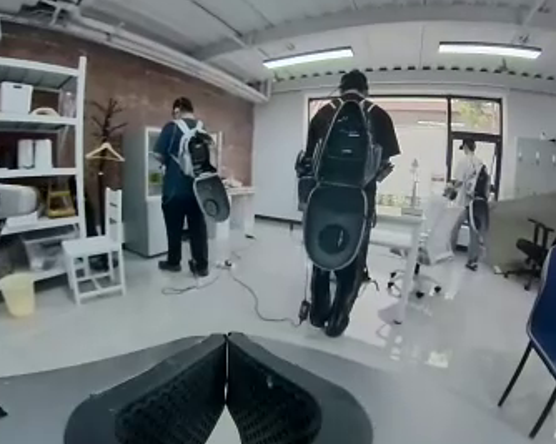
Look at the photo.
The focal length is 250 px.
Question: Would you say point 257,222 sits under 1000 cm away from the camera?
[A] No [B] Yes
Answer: B

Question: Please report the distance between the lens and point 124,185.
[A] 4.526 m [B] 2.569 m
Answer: B

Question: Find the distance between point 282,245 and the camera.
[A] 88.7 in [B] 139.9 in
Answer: B

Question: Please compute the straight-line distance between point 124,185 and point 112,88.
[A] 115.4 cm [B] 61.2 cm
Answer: A

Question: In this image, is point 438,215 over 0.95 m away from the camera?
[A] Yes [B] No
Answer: A

